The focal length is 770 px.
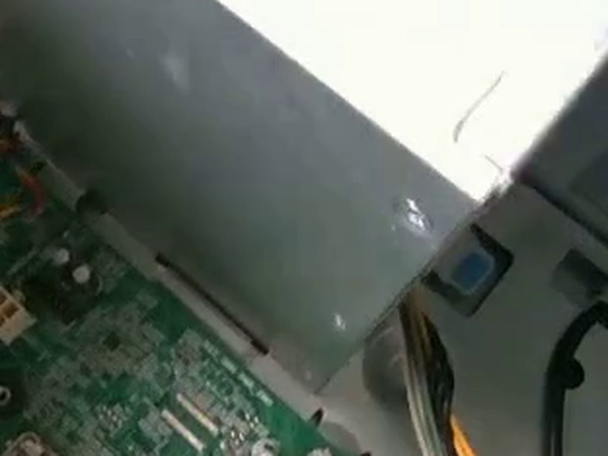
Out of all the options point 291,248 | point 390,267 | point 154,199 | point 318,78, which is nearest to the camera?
point 318,78

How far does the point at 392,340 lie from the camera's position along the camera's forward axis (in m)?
0.23

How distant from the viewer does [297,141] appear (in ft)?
0.34

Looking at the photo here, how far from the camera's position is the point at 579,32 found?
9.3 centimetres

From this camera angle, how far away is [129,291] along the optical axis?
0.724ft

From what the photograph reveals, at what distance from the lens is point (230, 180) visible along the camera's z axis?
0.447ft

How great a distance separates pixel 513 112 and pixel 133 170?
112 mm

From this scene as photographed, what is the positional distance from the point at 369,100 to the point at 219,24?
0.073 ft

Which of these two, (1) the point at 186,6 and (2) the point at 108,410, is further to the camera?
(2) the point at 108,410

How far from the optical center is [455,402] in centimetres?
23.1

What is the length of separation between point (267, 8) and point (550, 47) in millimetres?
34

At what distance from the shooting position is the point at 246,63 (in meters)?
0.10

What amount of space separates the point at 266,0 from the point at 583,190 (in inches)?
6.88

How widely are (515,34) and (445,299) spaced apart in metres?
0.15

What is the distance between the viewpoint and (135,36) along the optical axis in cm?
11.7

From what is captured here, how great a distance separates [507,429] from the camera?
0.755 ft

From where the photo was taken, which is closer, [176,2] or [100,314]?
[176,2]

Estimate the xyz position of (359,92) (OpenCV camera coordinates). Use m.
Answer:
(0.006, -0.015, 0.088)

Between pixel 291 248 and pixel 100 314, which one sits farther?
pixel 100 314

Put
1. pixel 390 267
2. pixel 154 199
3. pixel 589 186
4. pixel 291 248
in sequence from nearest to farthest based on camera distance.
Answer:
pixel 390 267 → pixel 291 248 → pixel 154 199 → pixel 589 186

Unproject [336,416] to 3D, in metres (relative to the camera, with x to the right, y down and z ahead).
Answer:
(0.009, 0.054, 0.224)

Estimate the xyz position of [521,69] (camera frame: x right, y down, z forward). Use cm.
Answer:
(2.6, -1.9, 9.0)
